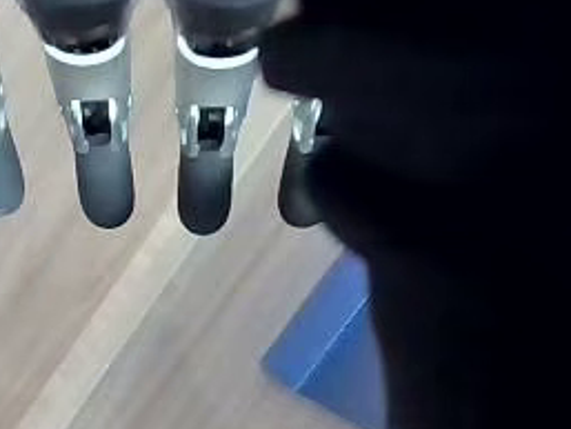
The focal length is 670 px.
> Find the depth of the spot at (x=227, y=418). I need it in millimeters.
Estimated at 439 mm.
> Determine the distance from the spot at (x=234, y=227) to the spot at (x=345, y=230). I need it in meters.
I'd say 0.290 m.
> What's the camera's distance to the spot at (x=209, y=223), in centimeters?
About 17.1 cm.
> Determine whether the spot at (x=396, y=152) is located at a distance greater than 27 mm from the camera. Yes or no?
Yes
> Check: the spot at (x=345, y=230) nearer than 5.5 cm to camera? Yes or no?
No
